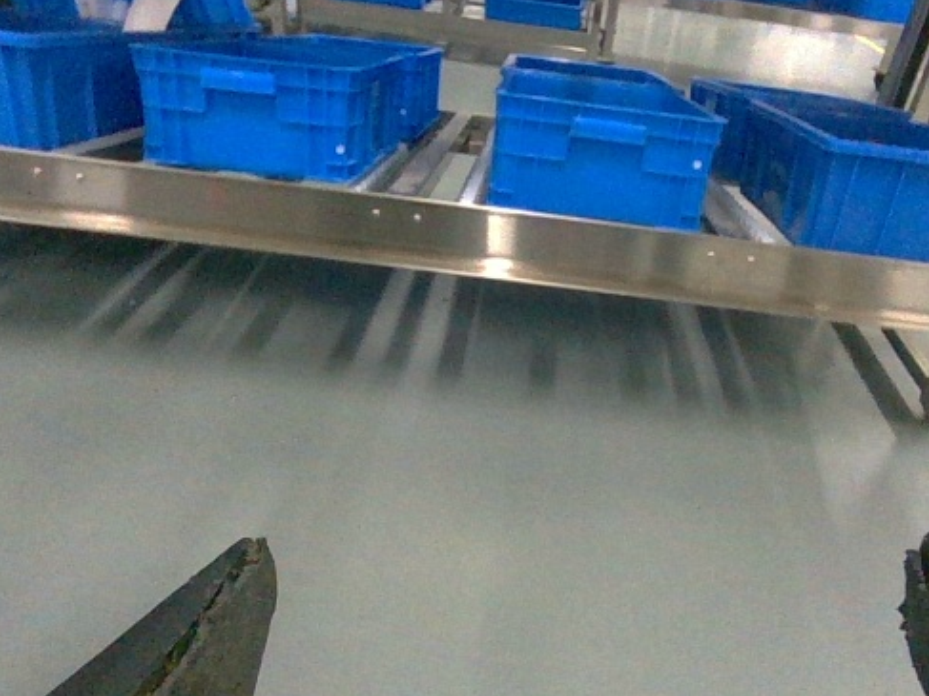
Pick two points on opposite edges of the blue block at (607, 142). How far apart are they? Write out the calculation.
Real size ≈ 30.2 cm
Endpoints: (497, 127), (712, 157)
Size in pixels = sqrt((712 - 497)^2 + (157 - 127)^2) = 217 px
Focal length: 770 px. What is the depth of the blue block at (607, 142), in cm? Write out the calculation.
Distance = focal length * real size / size in pixels = 770 * 30.2 / 217 = 107.2 cm
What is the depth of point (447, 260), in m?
1.074
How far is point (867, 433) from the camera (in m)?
1.325
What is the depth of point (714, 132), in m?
1.044
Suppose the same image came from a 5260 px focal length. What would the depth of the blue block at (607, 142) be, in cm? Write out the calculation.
Distance = focal length * real size / size in pixels = 5260 * 30.2 / 217 = 732.0 cm
